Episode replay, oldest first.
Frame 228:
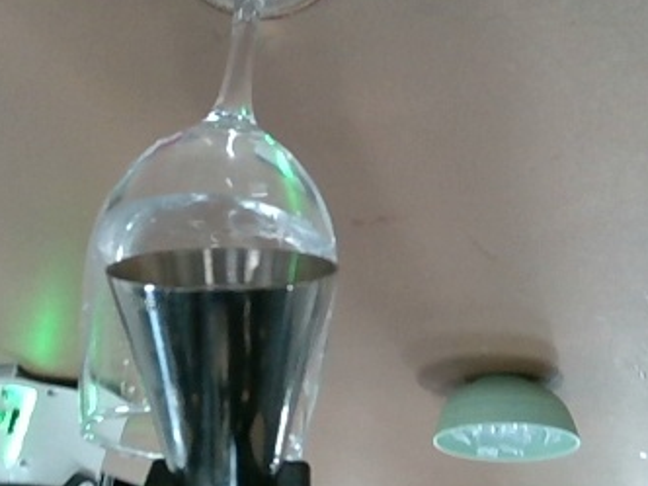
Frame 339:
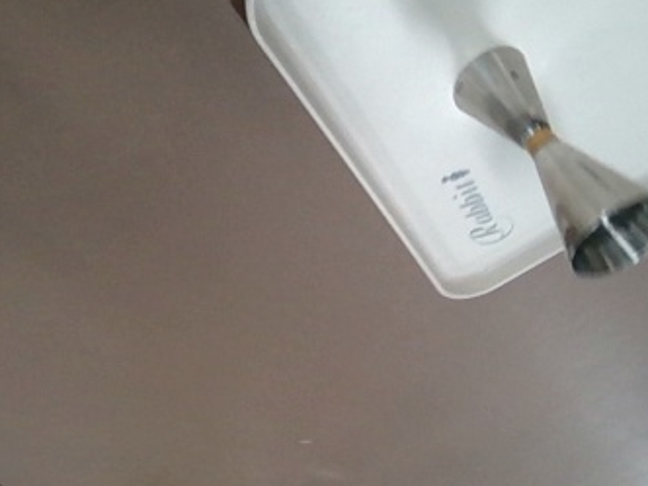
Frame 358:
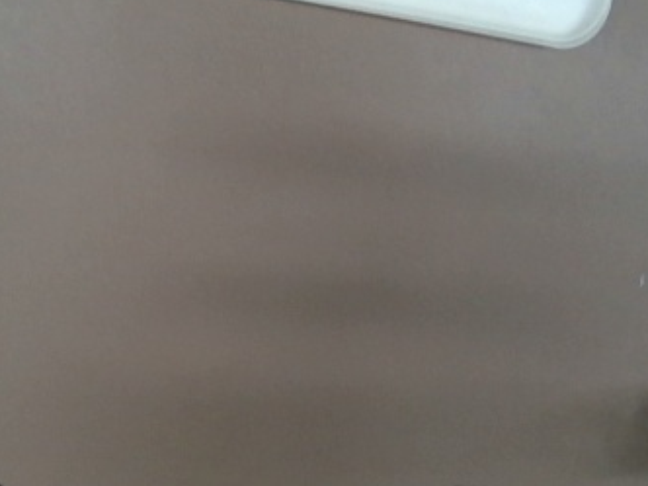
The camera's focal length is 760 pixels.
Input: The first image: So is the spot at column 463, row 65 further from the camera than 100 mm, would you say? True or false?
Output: true
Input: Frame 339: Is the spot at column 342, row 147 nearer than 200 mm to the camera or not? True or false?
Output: false
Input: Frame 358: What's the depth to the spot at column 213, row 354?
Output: The depth is 550 mm.
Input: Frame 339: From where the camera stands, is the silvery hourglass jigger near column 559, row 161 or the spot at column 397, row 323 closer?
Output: I'd say the silvery hourglass jigger near column 559, row 161.
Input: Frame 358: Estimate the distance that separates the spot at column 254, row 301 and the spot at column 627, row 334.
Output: Looks like 307 mm.
